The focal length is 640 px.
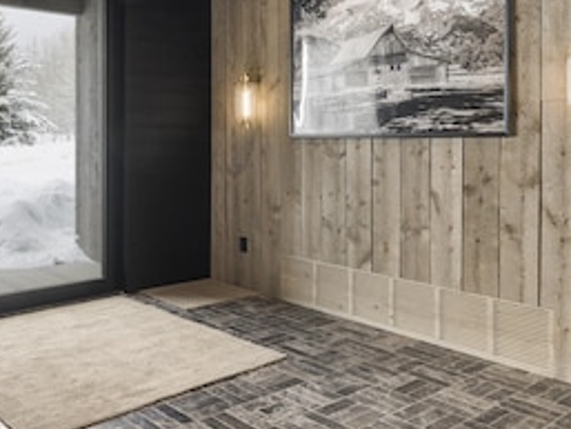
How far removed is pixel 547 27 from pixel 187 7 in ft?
9.95

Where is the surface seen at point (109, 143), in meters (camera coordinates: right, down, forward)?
(-1.48, -0.60, 5.15)

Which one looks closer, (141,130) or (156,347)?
(156,347)

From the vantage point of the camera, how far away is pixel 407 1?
4.18 m

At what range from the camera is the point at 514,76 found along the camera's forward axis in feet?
12.4

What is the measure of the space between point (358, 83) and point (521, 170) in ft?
4.15

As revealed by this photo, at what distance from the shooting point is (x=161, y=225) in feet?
18.0

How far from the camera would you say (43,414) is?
9.78ft

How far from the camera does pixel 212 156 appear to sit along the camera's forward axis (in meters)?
5.81

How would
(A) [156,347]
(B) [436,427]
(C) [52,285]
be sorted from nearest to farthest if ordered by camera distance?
1. (B) [436,427]
2. (A) [156,347]
3. (C) [52,285]

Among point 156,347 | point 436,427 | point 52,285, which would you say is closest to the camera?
point 436,427

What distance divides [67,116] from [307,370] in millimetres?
2774

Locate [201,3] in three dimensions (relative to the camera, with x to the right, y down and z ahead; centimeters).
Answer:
(-77, -191, 556)

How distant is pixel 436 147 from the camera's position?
418 cm

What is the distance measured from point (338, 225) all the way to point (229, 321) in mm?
1051

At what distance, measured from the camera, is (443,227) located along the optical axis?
13.8 ft

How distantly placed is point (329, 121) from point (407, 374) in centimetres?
188

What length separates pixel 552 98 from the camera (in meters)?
3.67

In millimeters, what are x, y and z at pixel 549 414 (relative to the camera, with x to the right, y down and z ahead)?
(1211, 917, 3338)

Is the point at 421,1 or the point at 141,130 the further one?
the point at 141,130

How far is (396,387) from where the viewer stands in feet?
11.7

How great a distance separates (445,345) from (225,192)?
2.35m

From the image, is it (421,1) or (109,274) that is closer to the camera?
(421,1)
